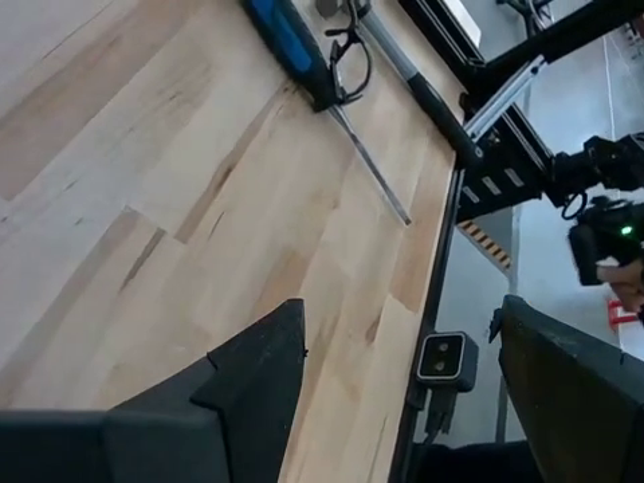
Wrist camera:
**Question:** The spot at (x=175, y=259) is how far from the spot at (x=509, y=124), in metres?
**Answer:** Approximately 0.560 metres

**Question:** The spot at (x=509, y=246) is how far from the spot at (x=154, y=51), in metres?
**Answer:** Approximately 2.181 metres

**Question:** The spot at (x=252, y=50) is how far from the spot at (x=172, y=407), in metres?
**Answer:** Approximately 0.365 metres

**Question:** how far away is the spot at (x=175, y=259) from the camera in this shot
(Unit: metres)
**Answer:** Approximately 0.284 metres

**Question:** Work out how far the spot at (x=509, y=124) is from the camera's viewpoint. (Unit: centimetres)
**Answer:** Approximately 64.7 centimetres

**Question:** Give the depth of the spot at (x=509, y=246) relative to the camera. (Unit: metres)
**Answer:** Approximately 2.194 metres

